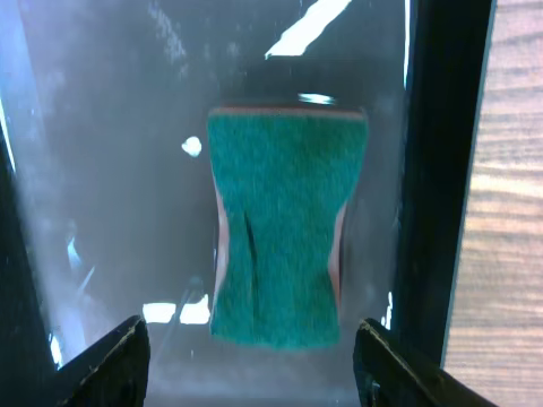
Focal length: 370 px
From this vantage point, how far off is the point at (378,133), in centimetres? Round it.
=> The point at (378,133) sits about 15 centimetres away.
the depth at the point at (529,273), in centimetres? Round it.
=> 17 centimetres, roughly.
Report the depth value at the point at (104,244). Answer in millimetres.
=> Estimated at 168 millimetres.
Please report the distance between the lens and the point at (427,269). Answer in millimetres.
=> 143 millimetres or so.
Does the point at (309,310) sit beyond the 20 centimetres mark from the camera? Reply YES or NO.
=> NO.
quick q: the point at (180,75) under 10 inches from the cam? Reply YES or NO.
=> YES.
